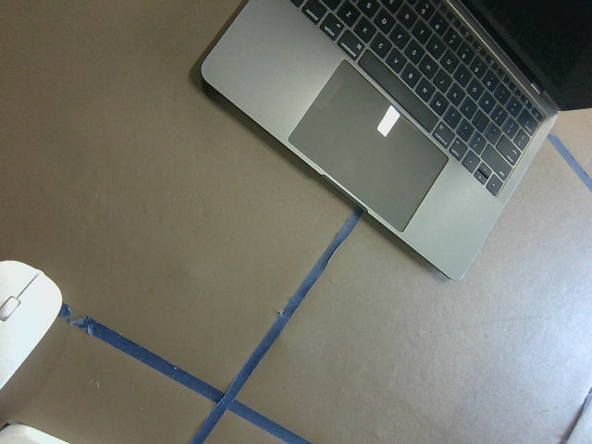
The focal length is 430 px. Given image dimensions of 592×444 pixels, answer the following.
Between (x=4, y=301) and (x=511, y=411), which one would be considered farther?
(x=511, y=411)

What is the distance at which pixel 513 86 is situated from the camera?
0.421 meters

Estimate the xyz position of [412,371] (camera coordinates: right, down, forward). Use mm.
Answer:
(111, 142, 414)

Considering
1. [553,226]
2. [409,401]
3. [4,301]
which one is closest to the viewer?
[4,301]

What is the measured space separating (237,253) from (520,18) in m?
0.324

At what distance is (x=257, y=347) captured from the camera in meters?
0.357

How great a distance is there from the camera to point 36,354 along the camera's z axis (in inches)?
11.80

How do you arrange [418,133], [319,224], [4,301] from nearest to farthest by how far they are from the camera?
[4,301], [319,224], [418,133]

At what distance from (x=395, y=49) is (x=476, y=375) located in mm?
332

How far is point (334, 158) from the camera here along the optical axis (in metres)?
0.365

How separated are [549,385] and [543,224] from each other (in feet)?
0.608

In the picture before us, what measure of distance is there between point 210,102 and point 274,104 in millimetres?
50

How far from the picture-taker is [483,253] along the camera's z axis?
17.08 inches

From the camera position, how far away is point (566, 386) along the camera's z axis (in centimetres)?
49.5

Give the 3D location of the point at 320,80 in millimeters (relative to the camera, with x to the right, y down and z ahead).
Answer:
(20, -118, 354)

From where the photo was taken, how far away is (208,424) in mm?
348

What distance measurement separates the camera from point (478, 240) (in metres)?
0.425

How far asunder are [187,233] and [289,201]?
0.087m

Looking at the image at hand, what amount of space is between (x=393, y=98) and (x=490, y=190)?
0.138 metres

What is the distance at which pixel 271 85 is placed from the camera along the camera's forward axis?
0.340m

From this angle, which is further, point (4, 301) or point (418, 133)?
point (418, 133)

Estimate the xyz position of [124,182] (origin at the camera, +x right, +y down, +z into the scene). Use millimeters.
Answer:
(-124, -30, 310)

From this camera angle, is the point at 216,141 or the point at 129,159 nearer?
the point at 129,159
